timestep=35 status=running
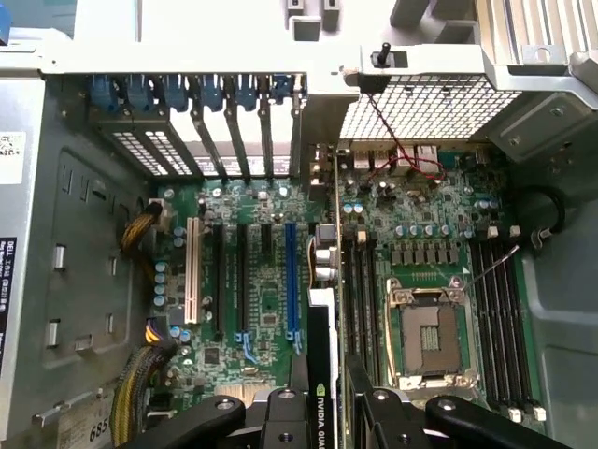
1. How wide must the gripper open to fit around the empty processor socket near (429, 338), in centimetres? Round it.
5 cm
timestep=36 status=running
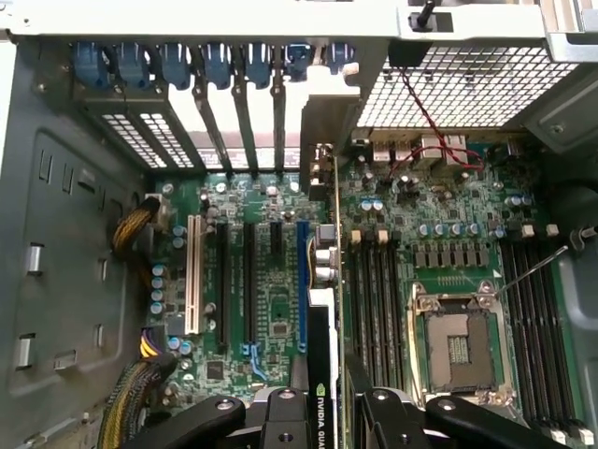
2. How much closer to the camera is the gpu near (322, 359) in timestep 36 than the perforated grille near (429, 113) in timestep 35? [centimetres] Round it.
14 cm
